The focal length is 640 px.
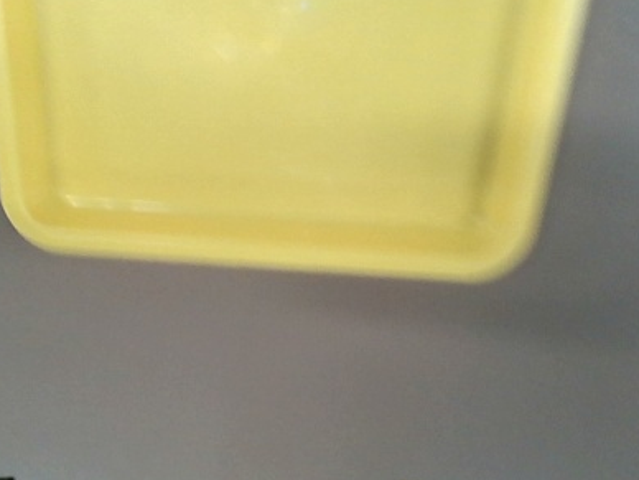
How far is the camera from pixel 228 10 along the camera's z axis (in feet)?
1.218

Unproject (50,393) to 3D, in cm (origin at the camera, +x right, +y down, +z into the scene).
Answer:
(-20.5, 11.7, 46.2)

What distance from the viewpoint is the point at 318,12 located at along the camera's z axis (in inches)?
14.69

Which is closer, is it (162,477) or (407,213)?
(407,213)

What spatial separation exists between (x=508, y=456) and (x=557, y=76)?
27.5 centimetres

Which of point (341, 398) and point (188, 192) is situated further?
point (341, 398)

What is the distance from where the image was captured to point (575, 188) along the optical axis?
41.1 centimetres

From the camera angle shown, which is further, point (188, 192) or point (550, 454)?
point (550, 454)

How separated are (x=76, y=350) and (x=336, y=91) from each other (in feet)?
0.854

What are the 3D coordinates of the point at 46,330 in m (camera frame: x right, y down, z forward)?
(-0.199, 0.066, 0.444)

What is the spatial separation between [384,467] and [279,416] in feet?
0.299

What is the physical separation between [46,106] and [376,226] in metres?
0.223

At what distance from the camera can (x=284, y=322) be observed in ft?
1.451

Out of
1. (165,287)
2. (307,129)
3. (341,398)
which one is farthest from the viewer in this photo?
(341,398)

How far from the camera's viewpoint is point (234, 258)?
0.405 m

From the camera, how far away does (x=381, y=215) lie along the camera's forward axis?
1.371 ft

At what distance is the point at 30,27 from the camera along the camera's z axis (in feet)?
1.201

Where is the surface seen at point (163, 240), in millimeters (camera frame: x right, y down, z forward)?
(-101, 0, 406)

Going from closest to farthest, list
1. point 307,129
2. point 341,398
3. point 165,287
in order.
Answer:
1. point 307,129
2. point 165,287
3. point 341,398

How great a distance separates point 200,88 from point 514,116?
190mm

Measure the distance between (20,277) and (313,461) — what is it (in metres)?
0.256

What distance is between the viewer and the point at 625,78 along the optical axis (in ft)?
1.273

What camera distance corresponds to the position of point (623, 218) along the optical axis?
16.46 inches
